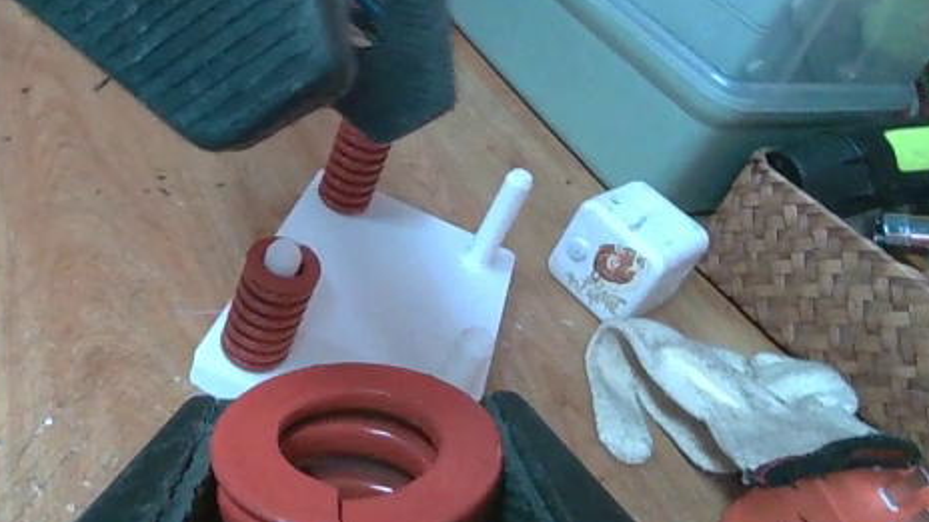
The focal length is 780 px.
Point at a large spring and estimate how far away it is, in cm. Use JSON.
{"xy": [355, 469], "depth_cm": 8.7}
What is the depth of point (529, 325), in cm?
41.4
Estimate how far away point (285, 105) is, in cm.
6.4
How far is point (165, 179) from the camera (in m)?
0.423
